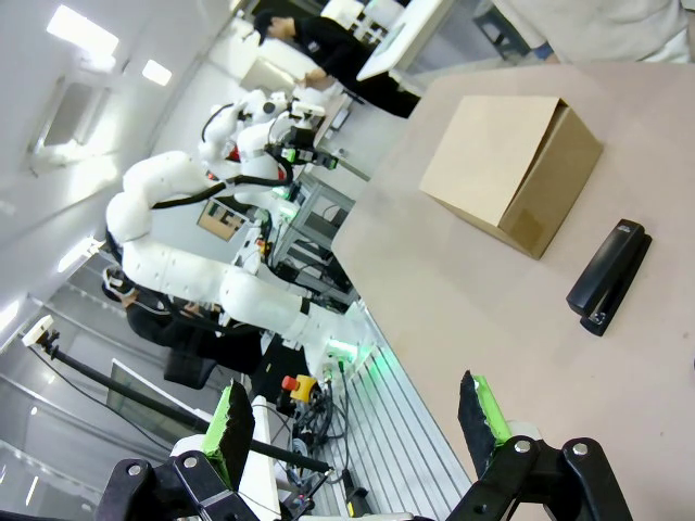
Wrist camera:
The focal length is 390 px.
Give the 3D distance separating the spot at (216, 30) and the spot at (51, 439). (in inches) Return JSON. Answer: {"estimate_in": 227.9}
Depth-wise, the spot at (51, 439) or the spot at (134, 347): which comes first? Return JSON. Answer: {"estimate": "spot at (51, 439)"}
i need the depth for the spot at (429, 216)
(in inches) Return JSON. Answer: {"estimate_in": 29.8}
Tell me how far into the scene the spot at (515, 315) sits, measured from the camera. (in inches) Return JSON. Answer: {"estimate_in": 18.3}
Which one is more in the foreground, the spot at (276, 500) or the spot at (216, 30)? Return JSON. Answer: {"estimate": "spot at (276, 500)"}
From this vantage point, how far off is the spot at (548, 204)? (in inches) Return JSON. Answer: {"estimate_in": 17.3}
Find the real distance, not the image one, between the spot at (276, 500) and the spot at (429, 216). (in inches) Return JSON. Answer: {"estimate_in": 30.1}
